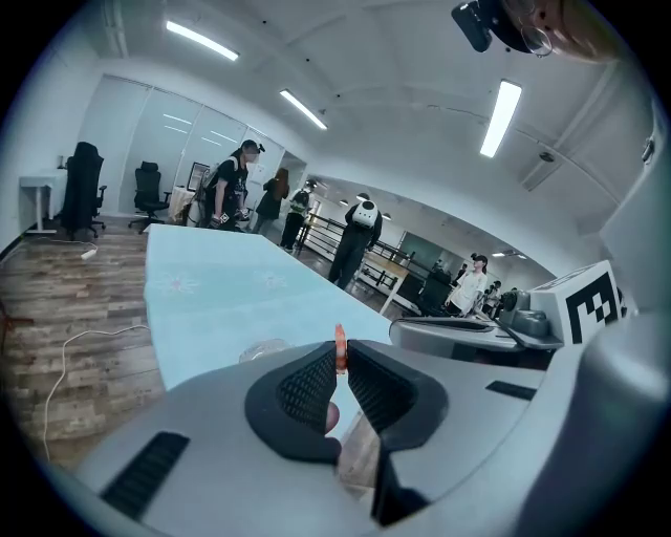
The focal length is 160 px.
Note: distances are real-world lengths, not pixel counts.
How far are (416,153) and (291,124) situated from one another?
2991mm

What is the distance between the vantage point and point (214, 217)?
1.321 meters

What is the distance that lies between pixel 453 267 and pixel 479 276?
2.367 metres

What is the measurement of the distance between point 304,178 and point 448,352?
5.007 m

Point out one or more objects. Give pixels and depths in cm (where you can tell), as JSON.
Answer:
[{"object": "shrimp", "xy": [340, 349]}, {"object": "plate", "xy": [261, 349], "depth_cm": 31.8}]

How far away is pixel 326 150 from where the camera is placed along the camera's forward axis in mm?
3848

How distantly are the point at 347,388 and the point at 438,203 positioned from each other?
10.885 feet

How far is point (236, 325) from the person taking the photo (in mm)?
359

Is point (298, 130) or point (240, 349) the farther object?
point (298, 130)

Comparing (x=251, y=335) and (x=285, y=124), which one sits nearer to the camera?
(x=251, y=335)

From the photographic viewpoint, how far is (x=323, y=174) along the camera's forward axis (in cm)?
397.5

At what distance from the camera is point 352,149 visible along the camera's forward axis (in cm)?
342.4

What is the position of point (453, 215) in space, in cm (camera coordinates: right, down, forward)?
(215.7, -94.1, 247.2)

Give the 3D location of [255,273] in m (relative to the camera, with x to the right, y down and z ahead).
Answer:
(-0.350, 0.030, 0.637)

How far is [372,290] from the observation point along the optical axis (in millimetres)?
3313

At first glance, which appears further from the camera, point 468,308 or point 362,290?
point 362,290

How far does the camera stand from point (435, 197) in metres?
2.612

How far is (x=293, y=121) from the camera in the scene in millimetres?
2983
